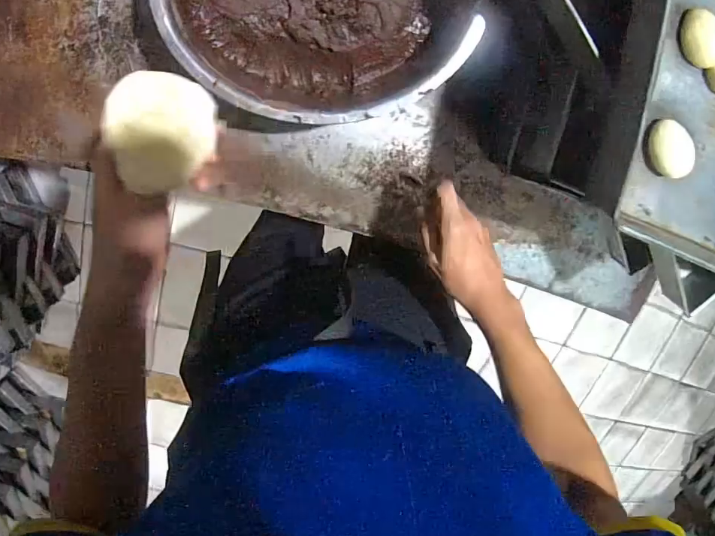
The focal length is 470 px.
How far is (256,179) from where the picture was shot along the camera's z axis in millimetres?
597

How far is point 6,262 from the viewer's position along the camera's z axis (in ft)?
3.086

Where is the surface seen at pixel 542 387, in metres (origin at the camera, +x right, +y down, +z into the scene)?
(0.186, 0.114, 0.430)

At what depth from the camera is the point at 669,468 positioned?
220.2 cm

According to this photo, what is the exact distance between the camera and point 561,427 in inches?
15.98

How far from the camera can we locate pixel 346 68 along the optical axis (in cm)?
52.3

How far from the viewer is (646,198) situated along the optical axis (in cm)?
40.6

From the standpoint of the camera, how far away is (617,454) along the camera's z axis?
6.748ft

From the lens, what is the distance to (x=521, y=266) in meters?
0.704

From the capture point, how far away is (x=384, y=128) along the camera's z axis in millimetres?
596

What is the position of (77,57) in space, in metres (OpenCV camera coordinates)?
(-0.360, -0.294, 0.496)

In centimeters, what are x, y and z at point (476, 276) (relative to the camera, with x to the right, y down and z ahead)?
(12.5, 0.7, 47.9)
